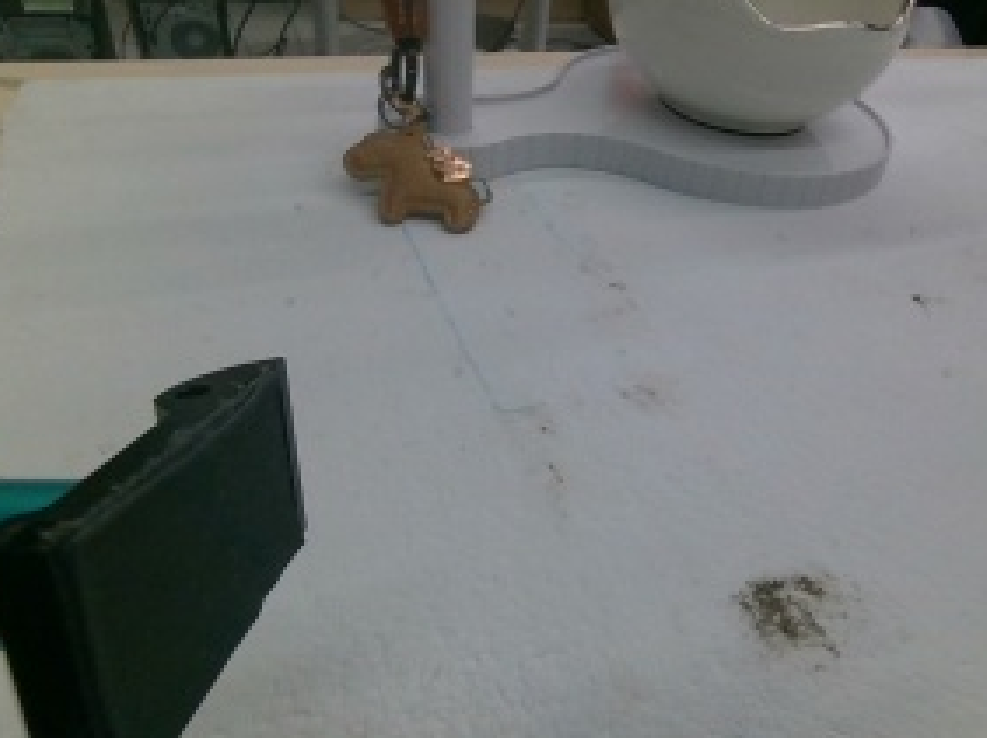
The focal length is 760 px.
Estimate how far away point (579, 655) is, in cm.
15.6
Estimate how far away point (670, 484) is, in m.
0.20
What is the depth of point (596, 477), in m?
0.20
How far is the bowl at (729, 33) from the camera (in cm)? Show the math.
Actual size: about 12.1 cm
Edges: (617, 31), (904, 31)
Size in pixels = 904 - 617 = 287 px
Distance from the camera = focal length * actual size / size in pixels = 760 * 12.1 / 287 = 32.0 cm
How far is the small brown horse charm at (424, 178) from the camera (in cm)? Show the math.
Actual size: about 4.9 cm
Edges: (343, 166), (471, 185)
Size in pixels = sqrt((471 - 343)^2 + (185 - 166)^2) = 129 px
Distance from the camera = focal length * actual size / size in pixels = 760 * 4.9 / 129 = 28.9 cm
